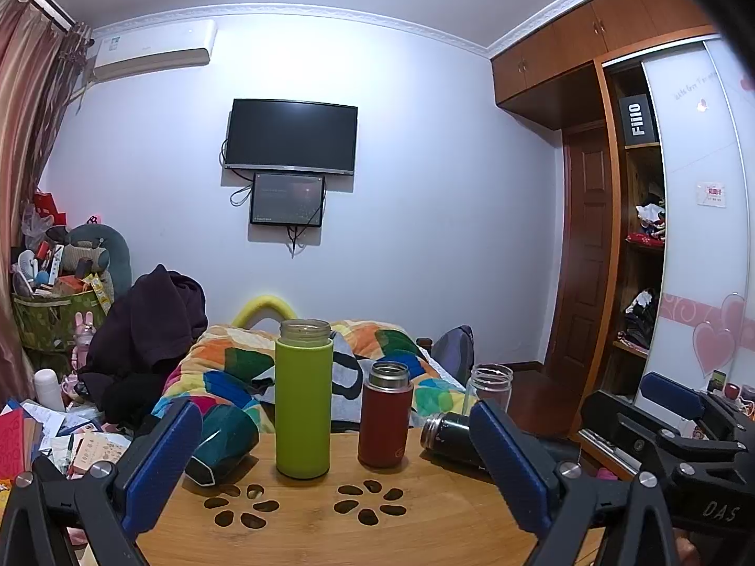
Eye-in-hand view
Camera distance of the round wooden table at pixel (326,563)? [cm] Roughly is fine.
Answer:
Estimated at 21 cm.
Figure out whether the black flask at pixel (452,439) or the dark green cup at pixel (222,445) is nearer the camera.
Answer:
The closer one is the dark green cup.
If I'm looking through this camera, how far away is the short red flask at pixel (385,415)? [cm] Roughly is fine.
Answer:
It's about 35 cm away.
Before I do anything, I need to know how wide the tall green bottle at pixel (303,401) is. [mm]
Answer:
Looks like 59 mm.
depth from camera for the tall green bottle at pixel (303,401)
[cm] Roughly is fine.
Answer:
The depth is 32 cm.
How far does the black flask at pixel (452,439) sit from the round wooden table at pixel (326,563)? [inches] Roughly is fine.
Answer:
~9 in
